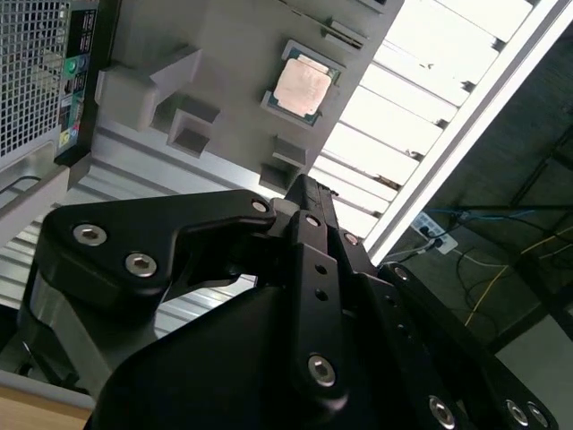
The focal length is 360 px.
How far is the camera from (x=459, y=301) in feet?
5.225

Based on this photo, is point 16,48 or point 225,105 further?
point 225,105

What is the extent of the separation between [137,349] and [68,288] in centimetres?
1.8

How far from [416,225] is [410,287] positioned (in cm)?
133.4

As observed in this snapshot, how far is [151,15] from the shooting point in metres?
0.304

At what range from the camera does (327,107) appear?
1.119ft

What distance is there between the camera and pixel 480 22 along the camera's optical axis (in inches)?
11.97

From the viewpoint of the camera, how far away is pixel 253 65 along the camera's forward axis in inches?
12.73

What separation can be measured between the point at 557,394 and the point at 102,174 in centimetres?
183.6

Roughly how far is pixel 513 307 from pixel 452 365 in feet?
6.027

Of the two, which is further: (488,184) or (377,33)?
(488,184)

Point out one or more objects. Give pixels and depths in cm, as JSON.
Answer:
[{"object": "cpu", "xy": [303, 86], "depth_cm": 31.7}]

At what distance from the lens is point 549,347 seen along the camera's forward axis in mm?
1524

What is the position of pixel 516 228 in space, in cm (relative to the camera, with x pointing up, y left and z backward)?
(-6.0, -89.1, -135.3)

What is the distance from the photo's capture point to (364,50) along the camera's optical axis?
1.025 feet

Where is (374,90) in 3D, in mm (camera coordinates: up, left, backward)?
(117, -86, -337)

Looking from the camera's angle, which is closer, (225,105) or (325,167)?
(225,105)

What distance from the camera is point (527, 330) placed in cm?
162.5
